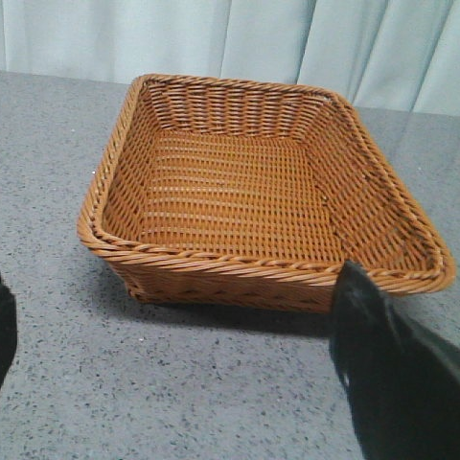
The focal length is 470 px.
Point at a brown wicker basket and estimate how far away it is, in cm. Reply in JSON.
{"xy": [263, 278], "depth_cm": 27.5}
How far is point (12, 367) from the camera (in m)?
0.279
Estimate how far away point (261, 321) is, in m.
0.328
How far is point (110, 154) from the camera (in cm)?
37.3
